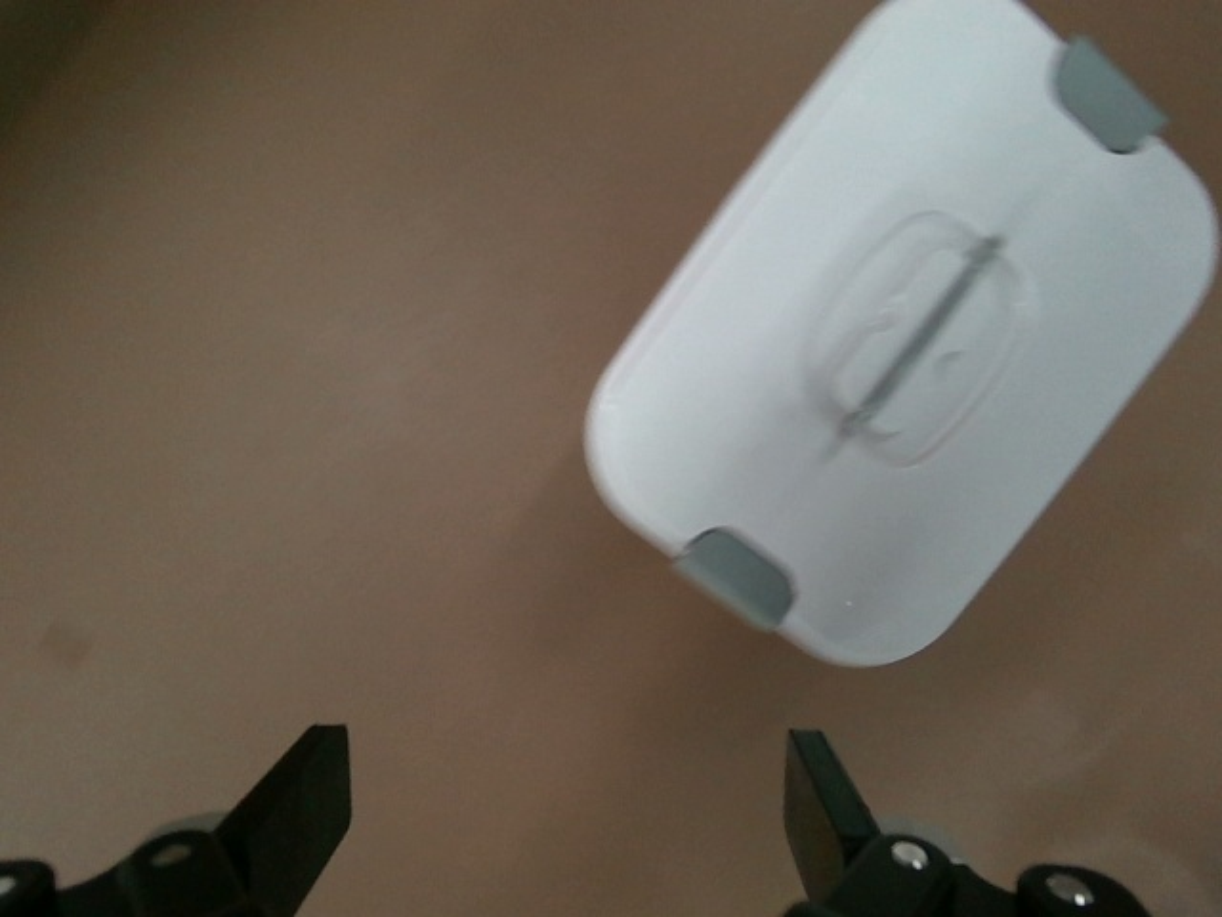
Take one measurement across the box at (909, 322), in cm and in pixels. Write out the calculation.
Physical size ≈ 33.7 cm
Edge pixels: (707, 590), (1108, 62)
Size in the image = √((1108 − 707)² + (590 − 62)²) = 663 px
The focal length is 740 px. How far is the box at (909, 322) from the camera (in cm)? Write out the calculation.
Distance from the camera = focal length × physical size / size in the image = 740 × 33.7 / 663 = 37.6 cm
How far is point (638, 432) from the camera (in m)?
0.372
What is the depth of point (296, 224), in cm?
47.4
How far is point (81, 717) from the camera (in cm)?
50.7
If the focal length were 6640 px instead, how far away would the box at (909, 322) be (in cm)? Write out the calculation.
Distance from the camera = focal length × physical size / size in the image = 6640 × 33.7 / 663 = 337.5 cm
